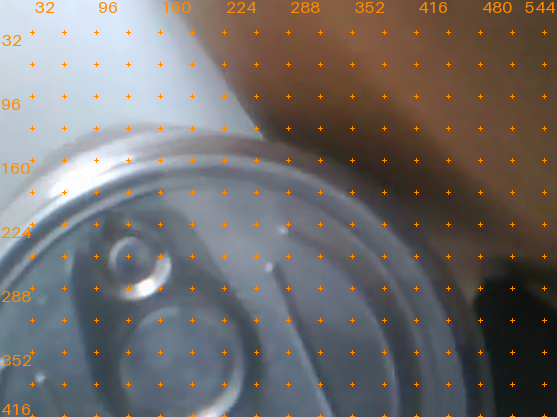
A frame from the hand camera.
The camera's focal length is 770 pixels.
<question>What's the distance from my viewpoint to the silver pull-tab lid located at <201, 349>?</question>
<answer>94 mm</answer>
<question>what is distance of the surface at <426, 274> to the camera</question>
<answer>97 mm</answer>
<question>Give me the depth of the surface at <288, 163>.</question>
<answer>94 mm</answer>
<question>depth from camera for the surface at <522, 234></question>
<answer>95 mm</answer>
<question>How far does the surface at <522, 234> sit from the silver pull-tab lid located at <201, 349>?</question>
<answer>40 mm</answer>
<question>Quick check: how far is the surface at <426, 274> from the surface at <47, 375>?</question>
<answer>47 mm</answer>
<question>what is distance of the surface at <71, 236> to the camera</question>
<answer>89 mm</answer>
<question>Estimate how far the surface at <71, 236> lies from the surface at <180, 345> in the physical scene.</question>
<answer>19 mm</answer>
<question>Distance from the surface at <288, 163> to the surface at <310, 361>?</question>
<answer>25 mm</answer>
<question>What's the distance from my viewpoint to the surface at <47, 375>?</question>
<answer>90 mm</answer>
